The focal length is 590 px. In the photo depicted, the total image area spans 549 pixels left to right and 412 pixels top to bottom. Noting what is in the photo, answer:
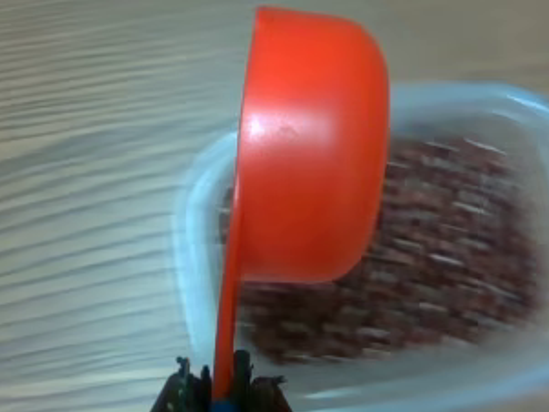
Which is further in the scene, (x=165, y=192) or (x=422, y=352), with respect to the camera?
(x=165, y=192)

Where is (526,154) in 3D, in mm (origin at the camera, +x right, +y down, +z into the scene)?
(126, -26, 303)

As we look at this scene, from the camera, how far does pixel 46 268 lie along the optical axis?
29.1cm

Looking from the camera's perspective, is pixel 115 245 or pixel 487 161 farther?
pixel 115 245

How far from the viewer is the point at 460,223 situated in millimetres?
270

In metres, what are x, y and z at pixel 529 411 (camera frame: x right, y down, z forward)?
(0.122, 0.099, 0.293)

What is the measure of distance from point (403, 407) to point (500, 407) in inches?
1.83

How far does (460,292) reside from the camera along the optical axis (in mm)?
266

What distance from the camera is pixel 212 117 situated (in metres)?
0.300

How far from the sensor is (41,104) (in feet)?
0.976

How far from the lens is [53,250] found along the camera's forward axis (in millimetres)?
292

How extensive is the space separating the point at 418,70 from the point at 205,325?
0.168m

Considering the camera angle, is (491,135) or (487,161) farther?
(491,135)

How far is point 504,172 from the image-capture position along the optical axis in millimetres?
265

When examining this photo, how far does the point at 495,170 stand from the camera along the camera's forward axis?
265 millimetres

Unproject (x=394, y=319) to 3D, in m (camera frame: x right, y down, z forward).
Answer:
(0.053, 0.050, 0.268)

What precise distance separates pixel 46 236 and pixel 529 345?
0.245m

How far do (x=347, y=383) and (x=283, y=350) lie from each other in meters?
0.042

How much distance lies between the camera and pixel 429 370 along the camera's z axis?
11.49 inches

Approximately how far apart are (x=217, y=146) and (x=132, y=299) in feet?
0.287

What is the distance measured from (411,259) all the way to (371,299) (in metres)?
0.026
